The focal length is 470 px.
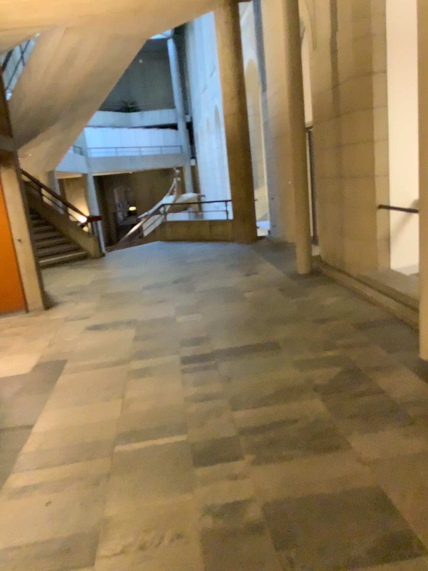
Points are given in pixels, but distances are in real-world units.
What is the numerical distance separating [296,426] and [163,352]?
1782 millimetres

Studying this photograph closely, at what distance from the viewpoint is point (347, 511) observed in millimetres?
2146

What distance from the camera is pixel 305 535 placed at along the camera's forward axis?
6.66 feet

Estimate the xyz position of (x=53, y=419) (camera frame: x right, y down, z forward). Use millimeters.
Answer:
(-1127, 989, 3316)

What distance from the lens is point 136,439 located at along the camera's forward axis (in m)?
2.94

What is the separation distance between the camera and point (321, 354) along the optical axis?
12.9 ft

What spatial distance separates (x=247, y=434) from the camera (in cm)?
286

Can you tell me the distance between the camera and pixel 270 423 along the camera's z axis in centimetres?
295

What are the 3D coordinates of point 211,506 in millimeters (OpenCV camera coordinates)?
(-6, 1098, 2270)

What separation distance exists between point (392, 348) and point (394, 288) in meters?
1.23

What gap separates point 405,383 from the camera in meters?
3.29

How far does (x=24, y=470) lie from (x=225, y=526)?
131 cm

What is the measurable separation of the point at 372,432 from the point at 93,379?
226 centimetres

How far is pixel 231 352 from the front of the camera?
4.18 m

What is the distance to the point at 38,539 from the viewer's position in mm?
2174

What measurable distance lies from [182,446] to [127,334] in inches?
91.0

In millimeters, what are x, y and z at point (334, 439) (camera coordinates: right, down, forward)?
(700, 924, 2709)

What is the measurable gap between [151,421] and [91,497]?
0.76 metres
